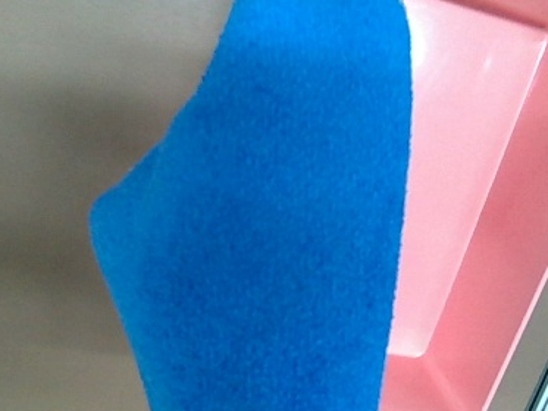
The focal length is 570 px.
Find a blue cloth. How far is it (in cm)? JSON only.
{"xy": [247, 242], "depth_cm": 11.6}
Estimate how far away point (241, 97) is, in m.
0.11
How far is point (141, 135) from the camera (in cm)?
41.9
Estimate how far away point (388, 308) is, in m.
0.13
